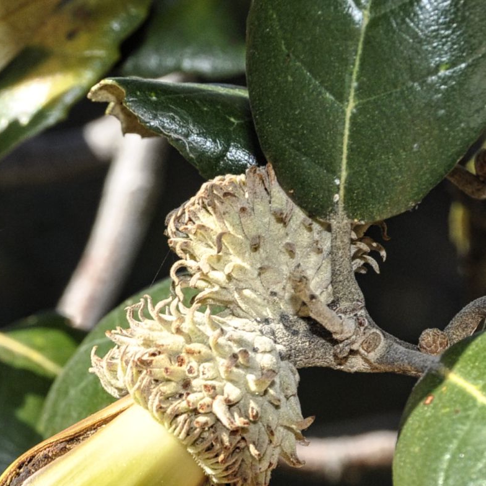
quick check: the dark green leaf at column 10, row 394 or the bare branch at column 114, row 231 closer to cam?

dark green leaf

Not the pixel distance, the real one: how far is the dark green leaf at column 10, row 394 from the bare branch at column 114, row 231, in centimetres? Digits only.

5.5

